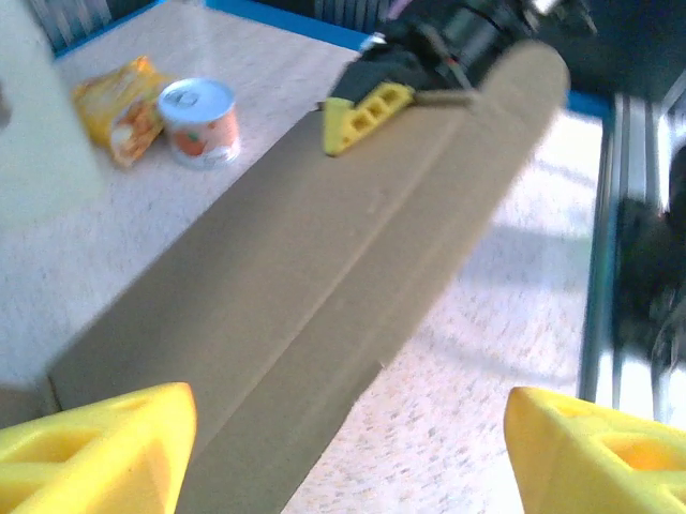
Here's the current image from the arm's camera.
the spot at (19,149) distance from lens - 13.2 in
the spot at (63,254) distance from lens - 14.6 in
the spot at (117,195) distance from lens - 16.4 in
the spot at (461,33) distance from lens - 10.4 in
the spot at (413,406) distance from lens - 12.3 in
